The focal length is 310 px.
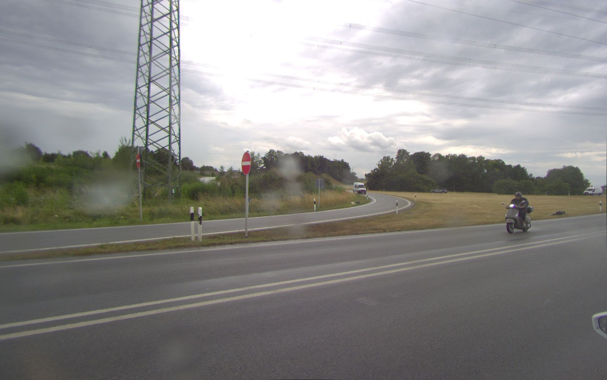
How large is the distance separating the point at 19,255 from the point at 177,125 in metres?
20.7

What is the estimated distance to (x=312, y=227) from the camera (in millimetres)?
13564

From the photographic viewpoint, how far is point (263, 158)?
10.6 m

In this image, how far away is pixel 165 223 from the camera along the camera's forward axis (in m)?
14.2

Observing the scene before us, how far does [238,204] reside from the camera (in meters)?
24.5

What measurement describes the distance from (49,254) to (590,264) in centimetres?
1204

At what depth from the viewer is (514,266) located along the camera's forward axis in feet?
21.9

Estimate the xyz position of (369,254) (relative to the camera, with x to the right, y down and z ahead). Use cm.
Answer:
(156, 147, 764)

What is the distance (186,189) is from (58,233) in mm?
20474

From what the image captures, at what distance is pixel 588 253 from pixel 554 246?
1026 millimetres

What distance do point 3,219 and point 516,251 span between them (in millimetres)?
20295

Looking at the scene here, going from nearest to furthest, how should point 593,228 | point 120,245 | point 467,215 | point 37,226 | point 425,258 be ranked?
point 425,258 → point 120,245 → point 37,226 → point 593,228 → point 467,215

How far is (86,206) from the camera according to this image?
18.8 m

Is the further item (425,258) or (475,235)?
(475,235)

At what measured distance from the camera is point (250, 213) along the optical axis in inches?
808

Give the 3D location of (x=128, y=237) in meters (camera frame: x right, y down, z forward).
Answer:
(-5.45, 1.35, 9.59)

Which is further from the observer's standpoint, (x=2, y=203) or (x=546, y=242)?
(x=2, y=203)

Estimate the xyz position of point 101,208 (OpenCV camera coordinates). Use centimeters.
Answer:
(-1164, 89, 1776)

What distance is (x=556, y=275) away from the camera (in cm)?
592

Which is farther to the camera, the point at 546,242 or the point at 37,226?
the point at 37,226

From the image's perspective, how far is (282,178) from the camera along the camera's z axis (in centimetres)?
3623

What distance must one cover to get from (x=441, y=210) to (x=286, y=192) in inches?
658

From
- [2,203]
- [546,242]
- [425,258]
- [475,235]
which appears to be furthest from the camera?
[2,203]
